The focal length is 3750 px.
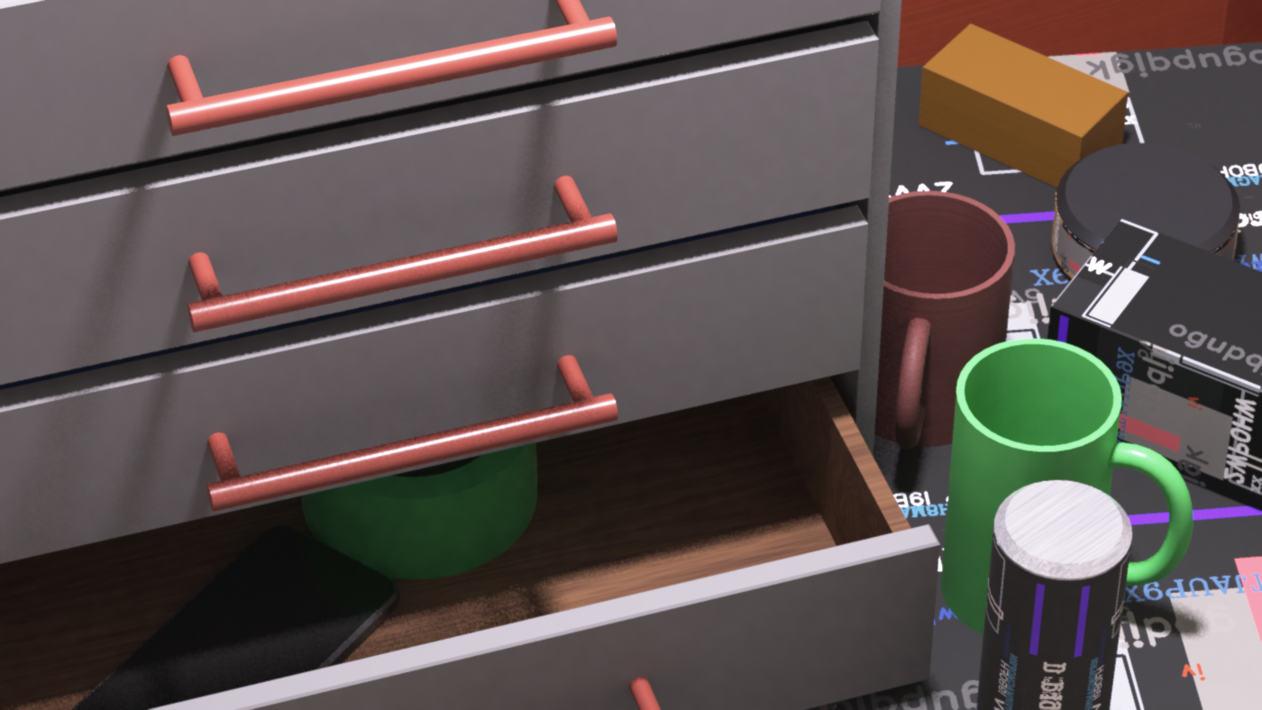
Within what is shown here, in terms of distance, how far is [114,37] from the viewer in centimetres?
131.6

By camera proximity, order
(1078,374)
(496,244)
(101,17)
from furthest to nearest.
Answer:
(1078,374), (496,244), (101,17)

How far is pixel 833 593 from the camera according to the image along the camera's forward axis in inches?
58.73

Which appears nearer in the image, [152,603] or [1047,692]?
[1047,692]

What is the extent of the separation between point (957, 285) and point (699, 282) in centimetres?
23.1

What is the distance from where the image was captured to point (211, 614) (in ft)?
5.12

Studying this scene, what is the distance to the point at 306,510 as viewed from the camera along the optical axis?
160.3 centimetres

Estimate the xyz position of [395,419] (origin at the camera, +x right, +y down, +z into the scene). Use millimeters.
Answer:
(-93, 25, 1482)

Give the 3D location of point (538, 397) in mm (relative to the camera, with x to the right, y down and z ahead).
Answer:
(-37, 17, 1499)

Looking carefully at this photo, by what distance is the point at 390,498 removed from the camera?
1.55m

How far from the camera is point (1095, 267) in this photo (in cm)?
164.6

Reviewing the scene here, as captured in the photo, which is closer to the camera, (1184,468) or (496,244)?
(496,244)

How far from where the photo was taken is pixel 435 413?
4.878ft

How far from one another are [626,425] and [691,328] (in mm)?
162

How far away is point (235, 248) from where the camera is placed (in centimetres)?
139.7

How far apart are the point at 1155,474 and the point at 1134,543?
0.344ft

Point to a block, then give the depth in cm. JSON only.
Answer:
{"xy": [1019, 104], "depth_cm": 178.0}

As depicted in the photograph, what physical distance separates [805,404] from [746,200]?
16.1 cm
